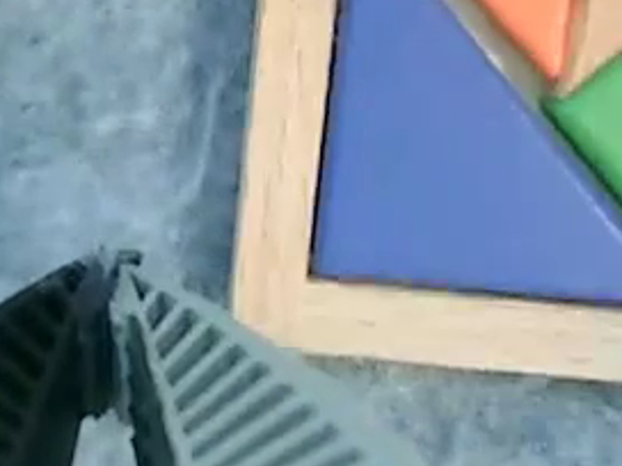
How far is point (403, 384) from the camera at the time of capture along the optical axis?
0.516 feet

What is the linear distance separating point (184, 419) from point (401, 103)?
0.06 m

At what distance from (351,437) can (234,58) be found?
6.3 cm

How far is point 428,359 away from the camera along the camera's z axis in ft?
0.49

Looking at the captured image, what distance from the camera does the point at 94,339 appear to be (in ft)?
0.39

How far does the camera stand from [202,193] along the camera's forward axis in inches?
5.77

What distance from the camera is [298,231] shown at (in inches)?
5.55

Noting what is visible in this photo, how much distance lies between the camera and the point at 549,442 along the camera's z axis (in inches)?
6.40

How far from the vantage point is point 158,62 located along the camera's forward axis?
0.461ft

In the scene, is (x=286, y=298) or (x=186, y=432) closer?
(x=186, y=432)

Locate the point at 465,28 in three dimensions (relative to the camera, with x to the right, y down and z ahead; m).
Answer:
(0.020, -0.026, 0.134)

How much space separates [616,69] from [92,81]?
69mm

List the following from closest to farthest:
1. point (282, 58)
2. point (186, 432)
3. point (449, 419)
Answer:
point (186, 432) → point (282, 58) → point (449, 419)

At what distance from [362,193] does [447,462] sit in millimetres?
47

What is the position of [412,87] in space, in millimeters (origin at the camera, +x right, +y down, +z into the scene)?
(13, -19, 136)

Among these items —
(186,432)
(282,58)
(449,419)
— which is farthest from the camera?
(449,419)

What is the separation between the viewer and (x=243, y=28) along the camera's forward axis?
14.0cm

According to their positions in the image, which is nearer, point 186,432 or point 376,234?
point 186,432

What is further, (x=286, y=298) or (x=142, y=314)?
(x=286, y=298)

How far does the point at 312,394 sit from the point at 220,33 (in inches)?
2.28

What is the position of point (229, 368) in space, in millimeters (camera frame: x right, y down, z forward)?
(-8, 14, 106)

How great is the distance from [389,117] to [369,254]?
19mm

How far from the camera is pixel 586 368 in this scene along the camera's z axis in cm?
15.0
